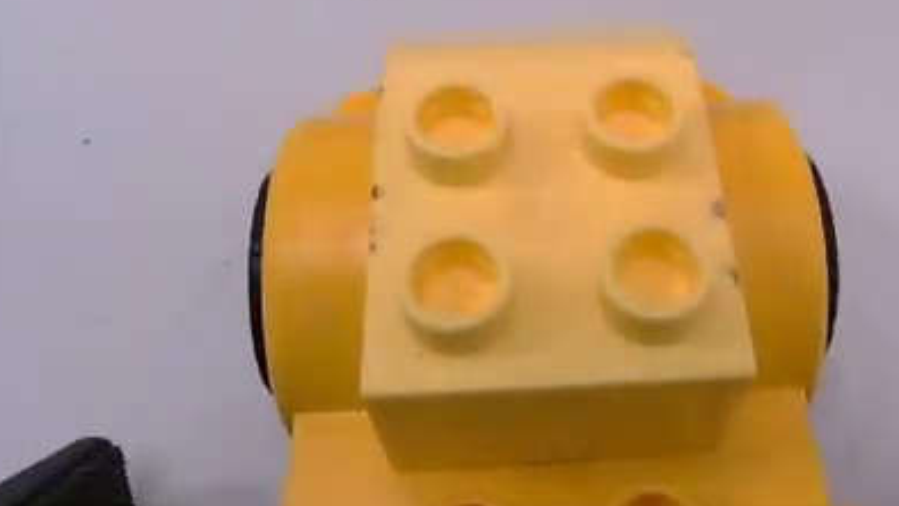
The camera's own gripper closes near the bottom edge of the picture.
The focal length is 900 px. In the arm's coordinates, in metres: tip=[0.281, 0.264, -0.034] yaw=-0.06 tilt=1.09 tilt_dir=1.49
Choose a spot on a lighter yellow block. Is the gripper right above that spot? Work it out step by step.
Lighter yellow block: pixel (552, 168)
Going straight down, the gripper lands at: (560, 486)
Gap right in the image ~ -0.001 m
Gap up in the image ~ 0.018 m
Image right, in the arm's axes = (cos(yaw), sin(yaw)) = (cos(-0.06), sin(-0.06)) = (0.998, -0.060)
Image up, in the arm's axes = (-sin(yaw), cos(yaw)) = (0.060, 0.998)
Move = gap right * image right + gap up * image up = -0.001 * (0.998, -0.060) + 0.018 * (0.060, 0.998) = (0.000, 0.018) m
New position = tip + move = (0.281, 0.264) + (0.000, 0.018) = (0.281, 0.282) m
Distance to move = sqrt(0.000**2 + 0.018**2) = 0.018 m
Lined up (within 0.02 m)? 0.018 < 0.02, so yes
